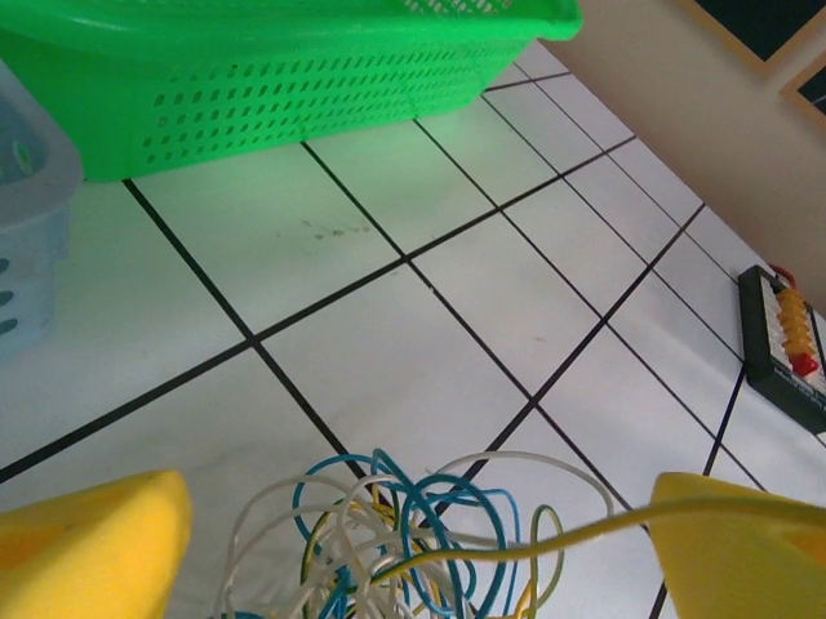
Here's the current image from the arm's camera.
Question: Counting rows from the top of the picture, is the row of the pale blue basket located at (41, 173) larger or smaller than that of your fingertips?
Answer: smaller

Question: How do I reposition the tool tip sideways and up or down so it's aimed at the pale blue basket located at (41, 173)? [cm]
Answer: left by 8.3; up by 5.0

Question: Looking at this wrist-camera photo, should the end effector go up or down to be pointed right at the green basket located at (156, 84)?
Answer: up

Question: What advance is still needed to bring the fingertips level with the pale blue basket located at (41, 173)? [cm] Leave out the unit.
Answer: 4.4

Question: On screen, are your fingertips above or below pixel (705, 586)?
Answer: above

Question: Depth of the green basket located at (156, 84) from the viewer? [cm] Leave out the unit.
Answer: 17.0

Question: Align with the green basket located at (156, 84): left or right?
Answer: left

